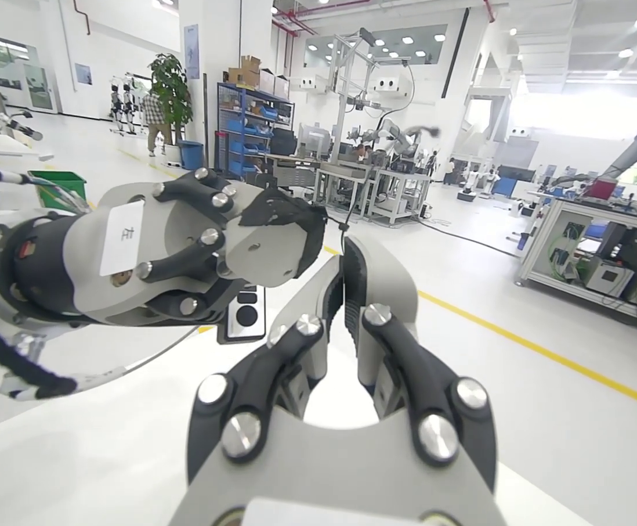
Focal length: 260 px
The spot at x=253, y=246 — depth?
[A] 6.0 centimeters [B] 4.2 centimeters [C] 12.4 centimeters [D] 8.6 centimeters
C
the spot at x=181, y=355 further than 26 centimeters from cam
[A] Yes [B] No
A
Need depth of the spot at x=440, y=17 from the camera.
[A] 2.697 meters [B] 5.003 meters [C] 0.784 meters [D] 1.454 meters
B
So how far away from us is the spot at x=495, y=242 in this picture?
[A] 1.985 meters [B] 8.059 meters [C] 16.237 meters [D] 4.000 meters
D
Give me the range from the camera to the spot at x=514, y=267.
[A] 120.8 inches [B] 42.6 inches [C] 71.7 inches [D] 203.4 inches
A
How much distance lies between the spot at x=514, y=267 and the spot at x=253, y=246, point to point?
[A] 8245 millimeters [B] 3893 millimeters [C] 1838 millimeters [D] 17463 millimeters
B
